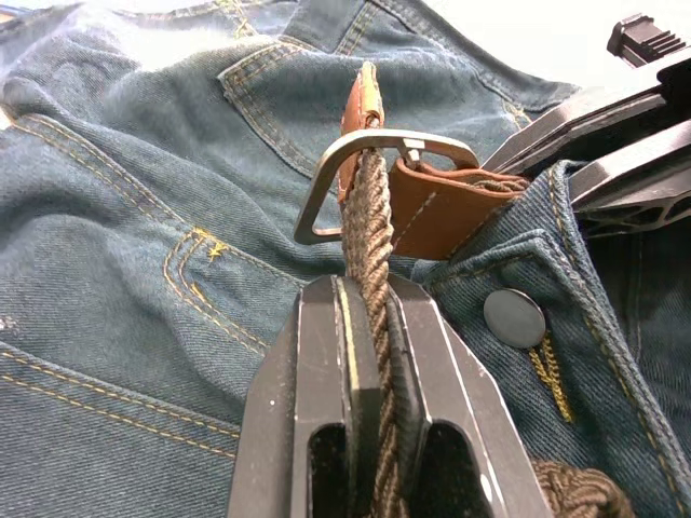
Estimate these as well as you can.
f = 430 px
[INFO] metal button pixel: (514,318)
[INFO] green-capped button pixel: Not in the image
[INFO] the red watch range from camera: Not in this picture
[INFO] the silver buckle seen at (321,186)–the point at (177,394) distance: 3.0 inches
